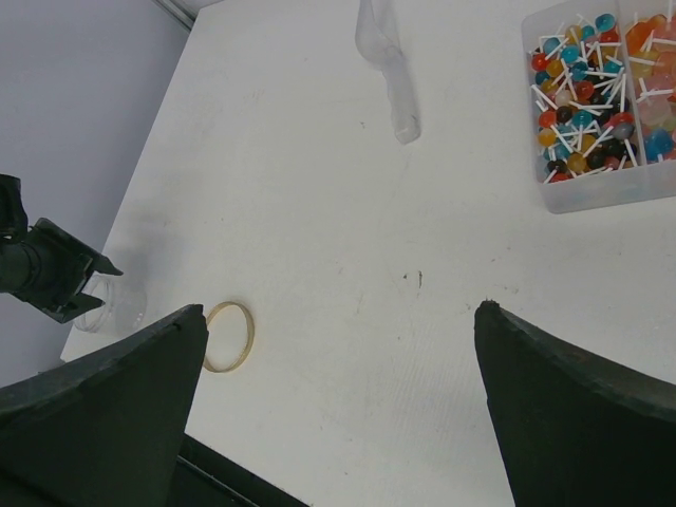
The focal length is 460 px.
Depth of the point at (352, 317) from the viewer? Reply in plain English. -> From the viewpoint of this photo, the point at (352, 317) is 18.4 inches away.
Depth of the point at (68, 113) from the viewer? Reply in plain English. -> From the viewpoint of this photo, the point at (68, 113) is 30.7 inches away.
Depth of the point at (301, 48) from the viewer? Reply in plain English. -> From the viewpoint of this photo, the point at (301, 48) is 26.4 inches away.
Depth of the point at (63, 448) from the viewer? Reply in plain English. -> From the viewpoint of this photo, the point at (63, 448) is 2.9 inches away.
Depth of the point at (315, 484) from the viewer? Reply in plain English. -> From the viewpoint of this photo, the point at (315, 484) is 16.9 inches away.
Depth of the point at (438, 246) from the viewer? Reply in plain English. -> From the viewpoint of this photo, the point at (438, 246) is 17.2 inches away.
